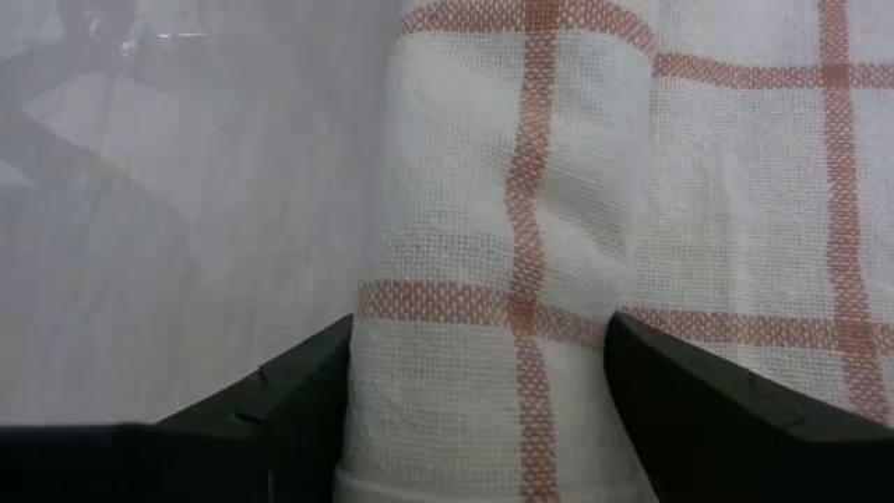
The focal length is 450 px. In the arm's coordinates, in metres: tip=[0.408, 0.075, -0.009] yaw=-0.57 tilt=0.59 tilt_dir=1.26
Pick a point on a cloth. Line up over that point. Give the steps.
Cloth: pixel (637, 166)
Going straight down, the gripper lands at: (491, 330)
Error right in the image ~ 0.037 m
Error up in the image ~ 0.042 m
Image right, in the arm's axes = (cos(yaw), sin(yaw)) = (cos(-0.57), sin(-0.57)) = (0.842, -0.540)
Image up, in the arm's axes = (-sin(yaw), cos(yaw)) = (0.540, 0.842)
Move = error right * image right + error up * image up = 0.037 * (0.842, -0.540) + 0.042 * (0.540, 0.842) = (0.054, 0.015) m
Target = tip + move = (0.408, 0.075) + (0.054, 0.015) = (0.462, 0.090) m
Distance to move = sqrt(0.054**2 + 0.015**2) = 0.056 m
Already lined up (within 0.02 m)? 0.056 >= 0.02, so no
